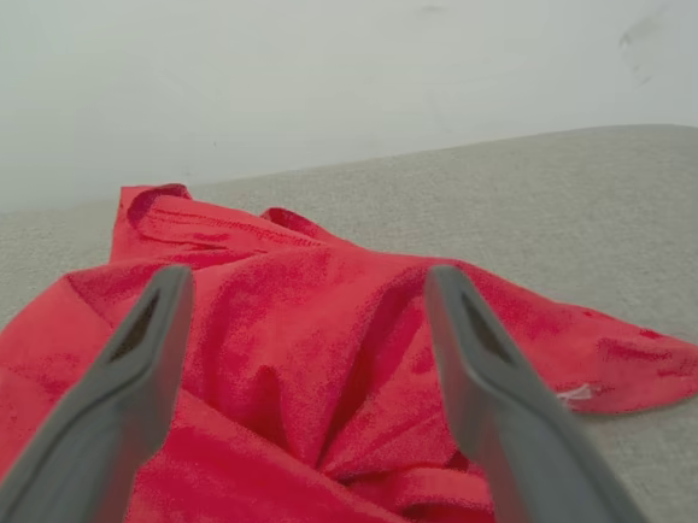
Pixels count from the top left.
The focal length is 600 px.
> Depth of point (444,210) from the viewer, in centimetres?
38.5 centimetres
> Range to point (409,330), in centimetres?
22.4 centimetres
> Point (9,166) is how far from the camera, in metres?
0.607 metres
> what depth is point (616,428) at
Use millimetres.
244 millimetres
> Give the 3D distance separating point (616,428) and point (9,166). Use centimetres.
62.2 centimetres
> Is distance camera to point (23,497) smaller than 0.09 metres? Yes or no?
yes
